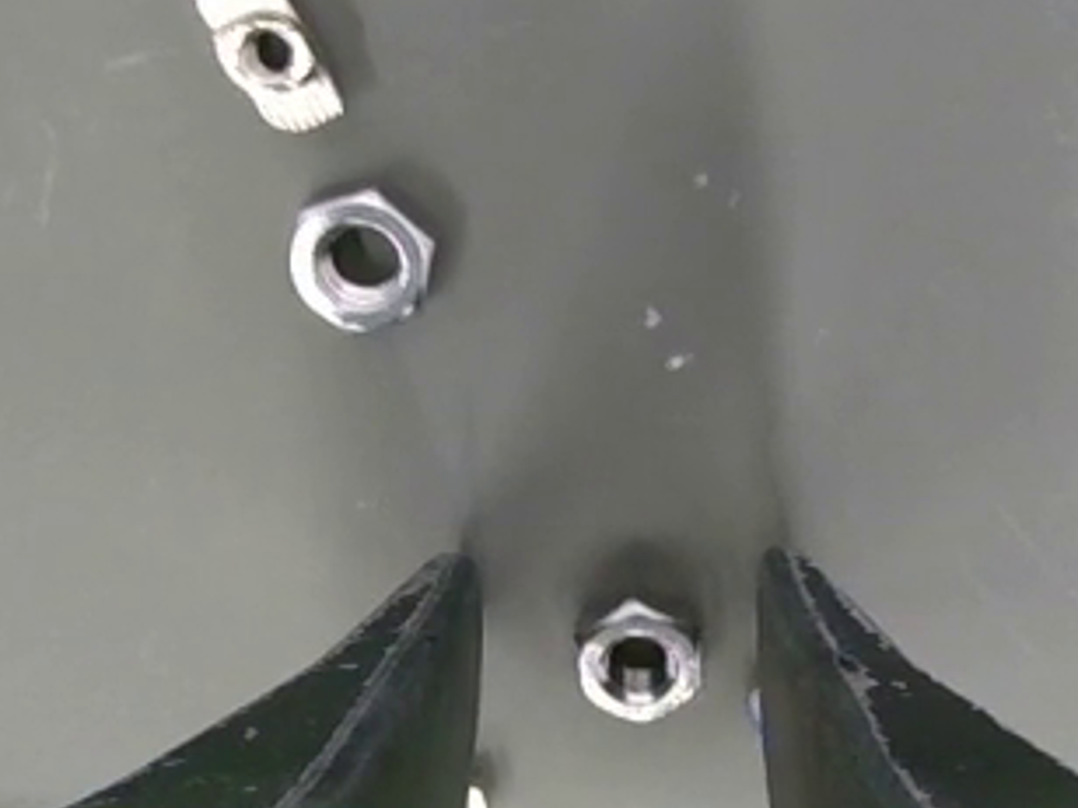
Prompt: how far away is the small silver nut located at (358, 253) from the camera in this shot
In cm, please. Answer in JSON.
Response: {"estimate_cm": 13.7}

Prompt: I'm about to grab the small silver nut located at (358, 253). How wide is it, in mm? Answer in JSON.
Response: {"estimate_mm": 14}

